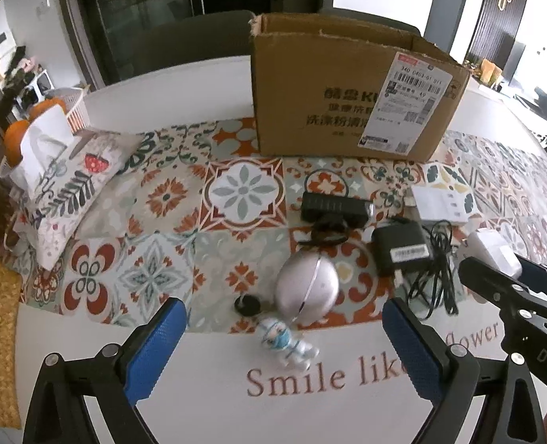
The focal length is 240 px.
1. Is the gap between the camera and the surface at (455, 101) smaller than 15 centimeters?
Nope.
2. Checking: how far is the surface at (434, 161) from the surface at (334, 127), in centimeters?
17.8 centimeters.
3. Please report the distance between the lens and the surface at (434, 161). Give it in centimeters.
29.6 centimeters.
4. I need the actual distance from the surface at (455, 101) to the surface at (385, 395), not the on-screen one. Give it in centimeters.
31.4 centimeters.
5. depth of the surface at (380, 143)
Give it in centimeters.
26.4 centimeters.
